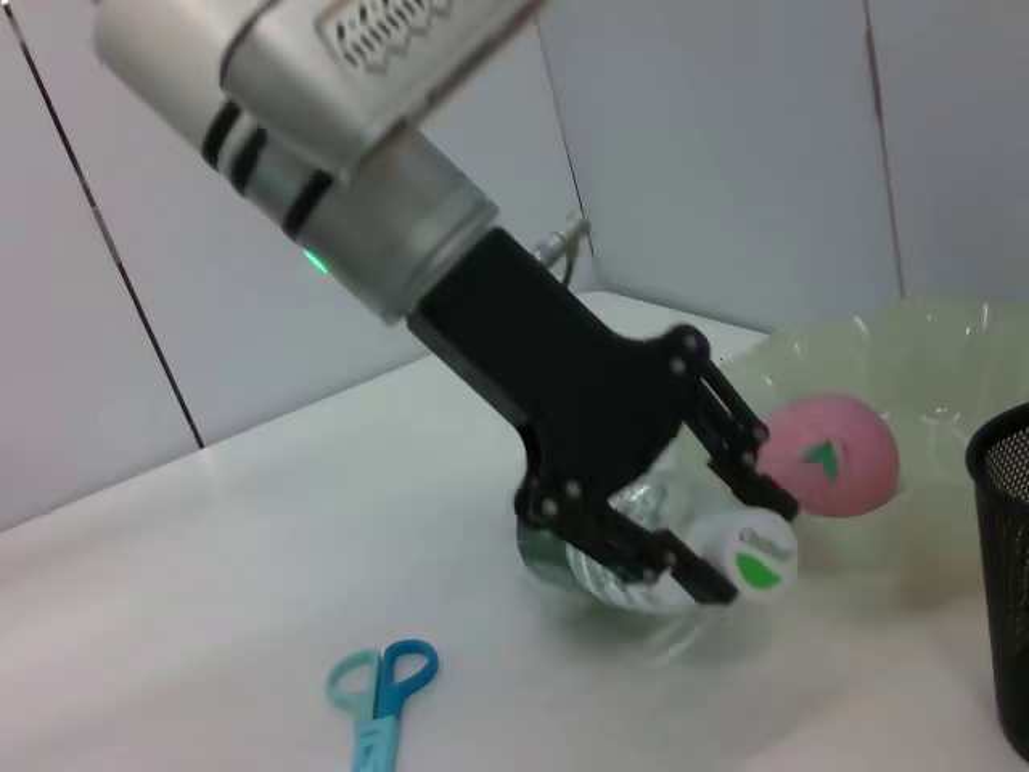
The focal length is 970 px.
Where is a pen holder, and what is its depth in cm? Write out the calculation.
Position in the image: (999, 451)
Edges: (997, 417), (997, 703)
Apparent span = 703 - 417 = 286 px
True span: about 10.0 cm
Distance = focal length * true span / apparent span = 970 * 10.0 / 286 = 33.9 cm
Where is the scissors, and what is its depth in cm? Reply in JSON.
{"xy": [377, 708], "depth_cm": 44.0}
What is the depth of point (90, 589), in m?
0.636
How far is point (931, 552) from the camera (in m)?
0.413
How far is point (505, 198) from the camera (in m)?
0.895
